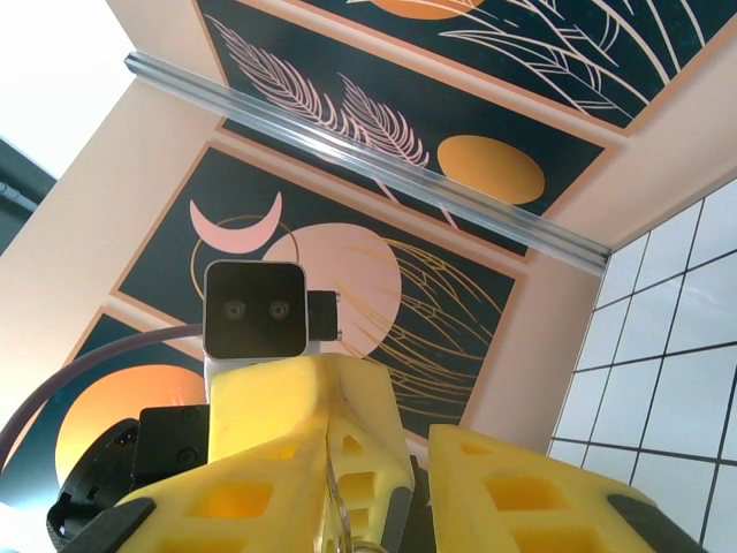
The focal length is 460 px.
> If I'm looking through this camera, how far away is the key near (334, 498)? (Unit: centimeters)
Approx. 10.0 centimeters
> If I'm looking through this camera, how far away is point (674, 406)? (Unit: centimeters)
Approx. 41.8 centimeters
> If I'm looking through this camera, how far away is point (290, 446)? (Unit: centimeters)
Approx. 8.1 centimeters
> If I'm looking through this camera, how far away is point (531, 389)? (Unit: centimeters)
Approx. 72.3 centimeters
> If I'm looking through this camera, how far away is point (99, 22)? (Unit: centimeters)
Approx. 81.3 centimeters
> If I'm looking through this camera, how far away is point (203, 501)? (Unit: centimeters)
Approx. 6.7 centimeters
